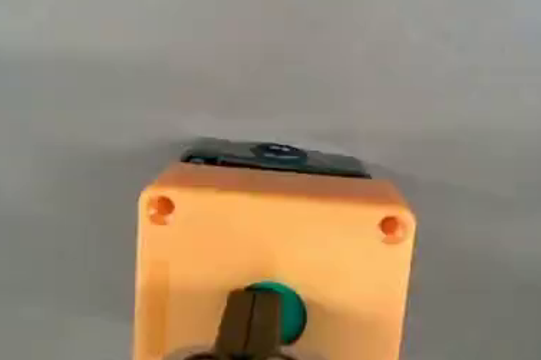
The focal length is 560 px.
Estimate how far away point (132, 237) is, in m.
0.23
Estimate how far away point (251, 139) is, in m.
0.23
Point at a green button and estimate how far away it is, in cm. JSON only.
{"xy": [292, 313], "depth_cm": 16.2}
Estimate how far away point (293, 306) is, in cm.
16.1
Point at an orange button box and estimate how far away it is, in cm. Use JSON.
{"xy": [271, 250], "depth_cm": 16.1}
